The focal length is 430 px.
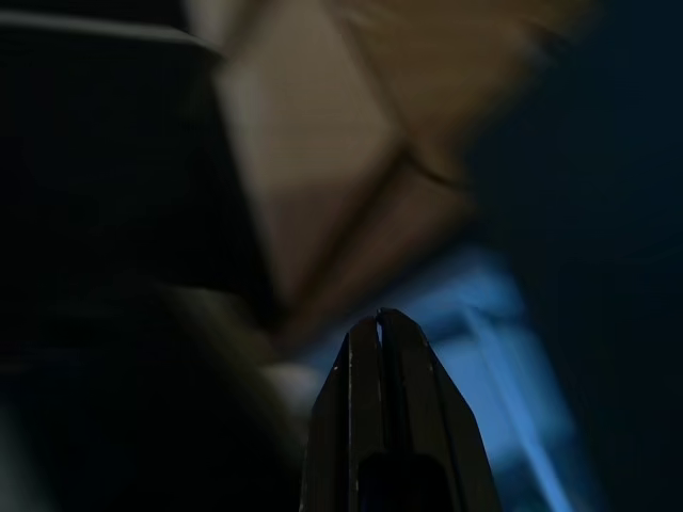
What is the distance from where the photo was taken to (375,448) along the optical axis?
0.069m

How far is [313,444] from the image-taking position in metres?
0.070

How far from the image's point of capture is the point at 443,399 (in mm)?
77

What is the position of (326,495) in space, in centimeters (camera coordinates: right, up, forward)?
(-0.2, -3.6, 6.2)

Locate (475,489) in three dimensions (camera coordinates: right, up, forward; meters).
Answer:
(0.020, -0.035, 0.063)

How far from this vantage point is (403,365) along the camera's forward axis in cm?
8.2

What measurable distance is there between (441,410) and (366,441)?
14mm

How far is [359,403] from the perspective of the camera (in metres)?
0.076

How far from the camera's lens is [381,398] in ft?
0.254

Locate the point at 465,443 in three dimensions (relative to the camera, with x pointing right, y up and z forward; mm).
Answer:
(21, -31, 70)

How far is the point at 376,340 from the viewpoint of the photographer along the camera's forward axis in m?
0.091

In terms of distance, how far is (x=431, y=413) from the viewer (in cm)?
7.3

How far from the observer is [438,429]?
7.1 cm
